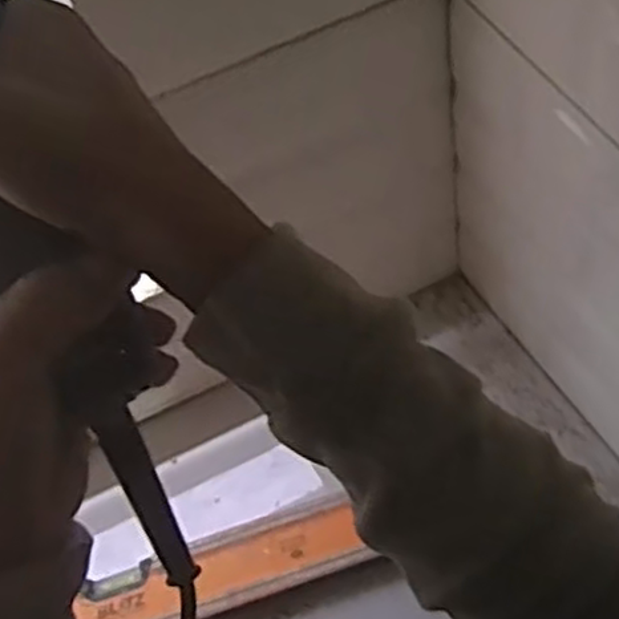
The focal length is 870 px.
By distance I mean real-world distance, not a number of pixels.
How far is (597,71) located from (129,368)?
0.263m

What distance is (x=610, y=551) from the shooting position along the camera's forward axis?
11.59 inches

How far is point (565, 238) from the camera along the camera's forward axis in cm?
53.7

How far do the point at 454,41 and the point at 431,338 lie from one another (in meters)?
0.268

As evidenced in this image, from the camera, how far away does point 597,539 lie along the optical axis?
11.59 inches

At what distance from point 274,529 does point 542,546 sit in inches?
15.44

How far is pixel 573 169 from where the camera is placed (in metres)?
0.486

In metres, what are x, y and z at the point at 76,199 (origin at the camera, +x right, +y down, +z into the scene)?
(-0.075, -0.034, 0.311)

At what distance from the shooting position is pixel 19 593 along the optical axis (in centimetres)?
32.7

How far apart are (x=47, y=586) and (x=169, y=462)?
1.278 feet

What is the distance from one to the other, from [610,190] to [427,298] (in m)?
0.315

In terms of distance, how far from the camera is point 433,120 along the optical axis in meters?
0.615

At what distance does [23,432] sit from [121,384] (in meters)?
0.040

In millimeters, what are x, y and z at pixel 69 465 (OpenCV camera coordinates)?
(-88, 59, 336)

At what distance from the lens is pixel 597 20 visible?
408 millimetres

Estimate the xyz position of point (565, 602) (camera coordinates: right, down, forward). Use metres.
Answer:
(0.091, 0.105, 0.291)

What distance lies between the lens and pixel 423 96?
1.960 feet

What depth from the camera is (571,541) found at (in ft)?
0.962
